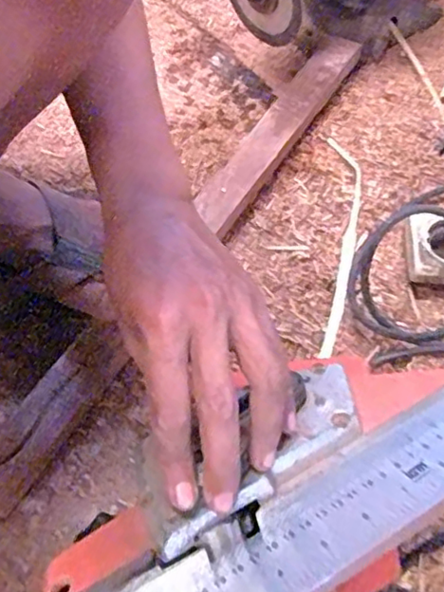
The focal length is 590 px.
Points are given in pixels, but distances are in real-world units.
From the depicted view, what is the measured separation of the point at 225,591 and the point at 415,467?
120 mm

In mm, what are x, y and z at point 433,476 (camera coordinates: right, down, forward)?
(111, 90, 351)

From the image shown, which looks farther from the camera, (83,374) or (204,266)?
(83,374)

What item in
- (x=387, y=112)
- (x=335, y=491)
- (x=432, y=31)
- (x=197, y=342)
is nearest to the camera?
(x=197, y=342)

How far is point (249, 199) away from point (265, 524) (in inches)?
13.12

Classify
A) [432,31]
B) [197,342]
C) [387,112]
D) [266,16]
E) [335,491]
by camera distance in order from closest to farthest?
[197,342] → [335,491] → [266,16] → [387,112] → [432,31]

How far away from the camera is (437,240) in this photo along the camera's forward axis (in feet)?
1.726

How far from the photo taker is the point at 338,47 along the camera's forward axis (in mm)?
643

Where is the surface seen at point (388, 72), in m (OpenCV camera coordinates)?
(0.192, -0.263, 0.665)

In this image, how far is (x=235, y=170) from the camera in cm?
57.1

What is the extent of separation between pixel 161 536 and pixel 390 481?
12.5 centimetres

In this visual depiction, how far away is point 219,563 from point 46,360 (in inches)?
9.22

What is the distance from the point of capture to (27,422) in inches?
19.11

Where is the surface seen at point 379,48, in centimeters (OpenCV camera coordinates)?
(18.6, -29.6, 67.1)

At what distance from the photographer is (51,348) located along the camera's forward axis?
501mm

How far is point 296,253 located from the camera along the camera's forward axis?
560mm

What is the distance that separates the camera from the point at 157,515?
33.4 centimetres

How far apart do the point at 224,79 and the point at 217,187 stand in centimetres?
17.8

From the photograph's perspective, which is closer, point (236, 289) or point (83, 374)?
point (236, 289)

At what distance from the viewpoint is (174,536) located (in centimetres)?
32.4

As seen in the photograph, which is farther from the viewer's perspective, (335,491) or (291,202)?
(291,202)

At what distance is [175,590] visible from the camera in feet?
1.073

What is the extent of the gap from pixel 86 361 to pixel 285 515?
0.726ft
